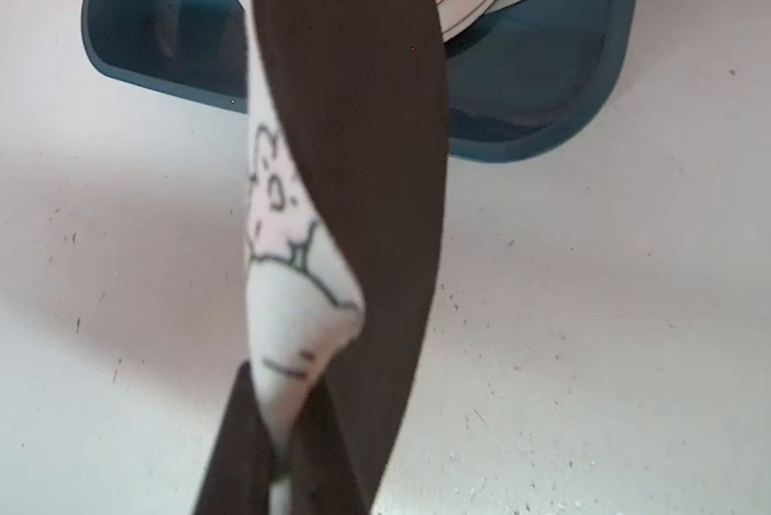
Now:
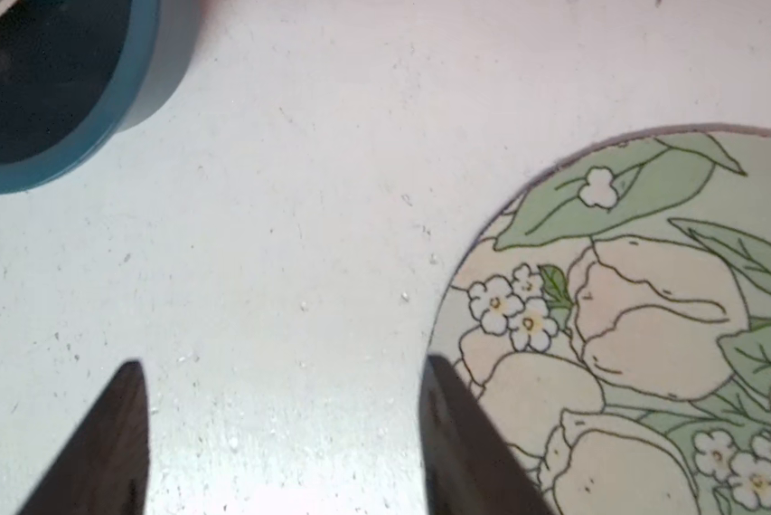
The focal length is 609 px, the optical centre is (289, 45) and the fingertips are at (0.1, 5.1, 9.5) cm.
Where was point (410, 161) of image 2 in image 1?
out of view
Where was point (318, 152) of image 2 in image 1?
[706, 200]
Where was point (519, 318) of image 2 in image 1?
out of view
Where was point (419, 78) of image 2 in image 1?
out of view
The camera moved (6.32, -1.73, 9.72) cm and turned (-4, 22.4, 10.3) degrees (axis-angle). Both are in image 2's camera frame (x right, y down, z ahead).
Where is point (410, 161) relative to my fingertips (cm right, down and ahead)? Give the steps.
Same point in image 1: out of view, so can't triangulate
Depth ≈ 21.3 cm
Right of the camera ≈ 4.2 cm
Down from the camera ≈ 3.8 cm
From the fingertips = (right, down, depth) - fingertips = (4.2, 3.8, 21.3) - (0.1, 5.1, 9.5) = (4.1, -1.3, 11.8) cm
Would the fingertips close on that exact spot? no
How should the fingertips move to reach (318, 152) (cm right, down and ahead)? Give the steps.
Same point in image 1: (706, 200)
Lens distortion: small
Corrected for the turn = (706, 200) rotated by (4, -22.4, -10.3) degrees = (430, 90)
Parallax in x = 430 - 318 = 112 px
Pixels from centre = 430 - 289 = 141 px
Depth = (focal length * move right - pixels from centre * move ahead) / parallax = (609 * 6.32 - 141 * 9.72) / 112 = (3848.88 - 1370.52) / 112 = 2478.36 / 112 = 22.1 cm
Right of the camera ≈ 1.0 cm
Down from the camera ≈ 3.6 cm
From the fingertips = (right, down, depth) - fingertips = (1.0, 3.6, 22.1) - (0.1, 5.1, 9.5) = (0.9, -1.5, 12.6) cm
Would the fingertips close on that exact spot? no
